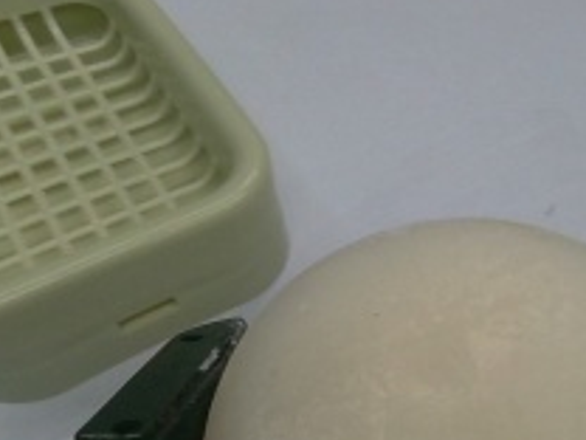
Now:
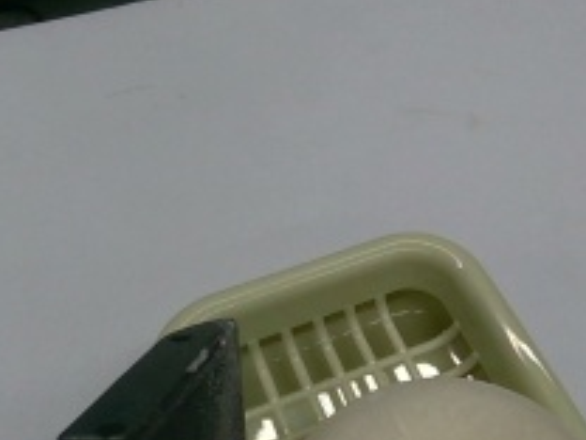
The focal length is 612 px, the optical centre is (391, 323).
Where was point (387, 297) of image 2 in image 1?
[52, 9]
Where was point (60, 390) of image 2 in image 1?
out of view
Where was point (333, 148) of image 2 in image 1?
out of view
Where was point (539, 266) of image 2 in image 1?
[226, 16]
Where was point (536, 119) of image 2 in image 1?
out of view
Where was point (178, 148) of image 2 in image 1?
out of view
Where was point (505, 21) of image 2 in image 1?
out of view
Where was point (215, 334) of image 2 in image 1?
on the gripper
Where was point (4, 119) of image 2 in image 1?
out of view
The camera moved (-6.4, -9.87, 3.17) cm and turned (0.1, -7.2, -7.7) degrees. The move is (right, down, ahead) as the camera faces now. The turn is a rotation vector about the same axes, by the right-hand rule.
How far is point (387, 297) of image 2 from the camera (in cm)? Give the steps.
In image 1: (52, 9)
Lens distortion: small
Without the rotation = (52, 9) rotated by (-0.1, 7.2, 7.7) degrees = (188, -8)
Parallax in y = -8 - 297 = -305 px
Pixels from centre = -8 - 323 = -331 px
Depth = (focal length * move down - pixels from centre * move ahead) / parallax = (612 * (-9.87) - (-331) * 3.17) / (-305) = (-6040.44 - (-1049.27)) / (-305) = -4991.17 / (-305) = 16.4 cm
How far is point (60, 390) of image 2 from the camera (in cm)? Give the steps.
In image 1: out of view, so can't triangulate
Depth by eye: about 16.6 cm
